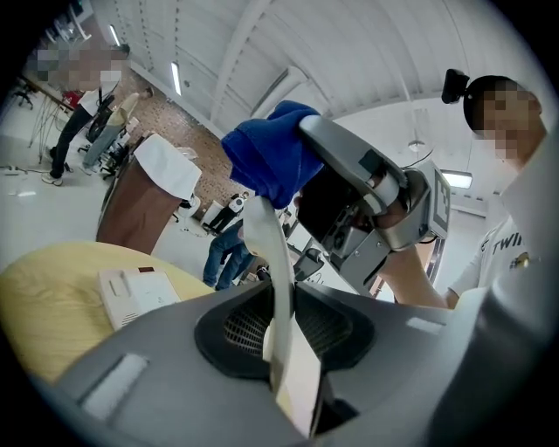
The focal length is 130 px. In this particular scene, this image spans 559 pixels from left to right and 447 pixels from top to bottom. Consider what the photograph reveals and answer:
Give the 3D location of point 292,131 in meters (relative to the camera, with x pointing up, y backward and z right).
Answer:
(0.084, -0.112, 0.010)

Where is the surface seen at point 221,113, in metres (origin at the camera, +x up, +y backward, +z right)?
(2.934, -2.877, -1.650)

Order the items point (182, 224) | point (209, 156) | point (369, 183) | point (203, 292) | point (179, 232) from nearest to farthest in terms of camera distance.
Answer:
point (369, 183) < point (203, 292) < point (179, 232) < point (182, 224) < point (209, 156)

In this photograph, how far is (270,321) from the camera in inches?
3.08

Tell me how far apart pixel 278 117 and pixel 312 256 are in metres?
1.739

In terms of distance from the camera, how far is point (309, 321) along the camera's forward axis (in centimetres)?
6.5

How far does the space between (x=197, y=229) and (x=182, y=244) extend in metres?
1.163

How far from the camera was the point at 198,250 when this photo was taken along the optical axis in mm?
2068

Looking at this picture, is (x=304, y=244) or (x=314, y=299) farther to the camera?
(x=304, y=244)

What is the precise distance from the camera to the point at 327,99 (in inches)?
56.63

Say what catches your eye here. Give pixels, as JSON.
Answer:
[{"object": "telephone", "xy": [135, 293]}, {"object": "round yellow bench", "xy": [44, 306]}]

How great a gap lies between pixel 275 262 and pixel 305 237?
340.3 centimetres

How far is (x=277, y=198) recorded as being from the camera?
11.9cm

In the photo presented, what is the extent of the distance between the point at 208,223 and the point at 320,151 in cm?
400.6

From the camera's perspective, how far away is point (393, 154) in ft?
5.015

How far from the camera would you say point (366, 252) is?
117 millimetres

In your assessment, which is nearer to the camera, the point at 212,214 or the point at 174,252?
the point at 174,252

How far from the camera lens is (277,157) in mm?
108
